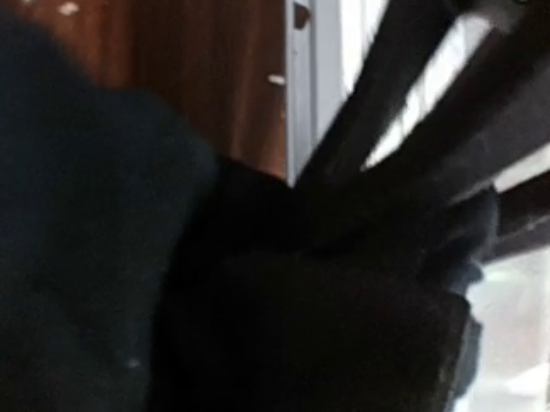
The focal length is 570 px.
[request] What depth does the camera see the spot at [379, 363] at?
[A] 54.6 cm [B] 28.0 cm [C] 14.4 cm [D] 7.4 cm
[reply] D
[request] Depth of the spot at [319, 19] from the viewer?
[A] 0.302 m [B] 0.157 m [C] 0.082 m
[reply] B
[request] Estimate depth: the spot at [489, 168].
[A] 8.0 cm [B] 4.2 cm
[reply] A
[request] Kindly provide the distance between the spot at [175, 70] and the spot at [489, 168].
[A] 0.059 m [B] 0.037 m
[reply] A
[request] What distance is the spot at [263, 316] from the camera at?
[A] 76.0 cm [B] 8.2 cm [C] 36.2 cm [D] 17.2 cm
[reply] B
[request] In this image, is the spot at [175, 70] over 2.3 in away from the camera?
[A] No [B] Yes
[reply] B
